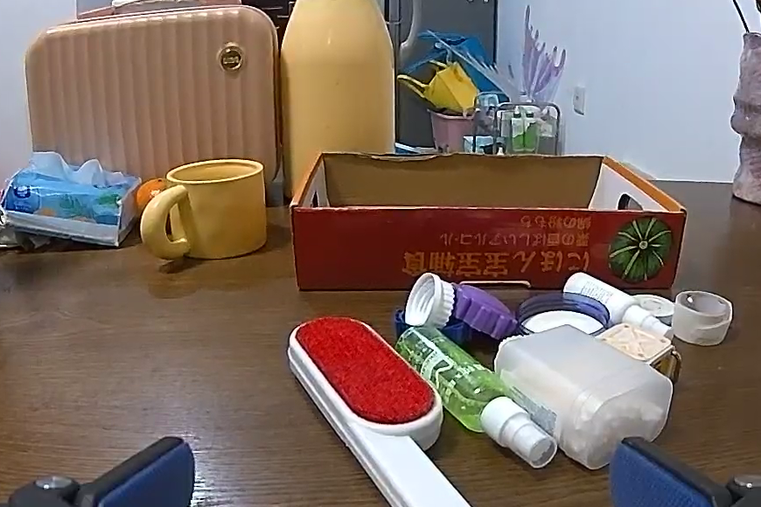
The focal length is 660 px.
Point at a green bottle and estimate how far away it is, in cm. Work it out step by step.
Location: (472, 392)
Endpoints: (454, 416), (497, 377)
Size in pixels = sqrt((497 - 454)**2 + (416 - 377)**2) = 58 px
Physical size ~ 3.1 cm
Distance = focal length * physical size / size in pixels = 660 * 3.1 / 58 = 35.3 cm
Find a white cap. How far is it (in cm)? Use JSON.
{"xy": [506, 419], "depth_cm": 32.4}
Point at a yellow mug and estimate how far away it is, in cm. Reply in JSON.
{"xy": [210, 214], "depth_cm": 58.2}
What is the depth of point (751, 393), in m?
0.381
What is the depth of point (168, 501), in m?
0.123
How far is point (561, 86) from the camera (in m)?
2.280
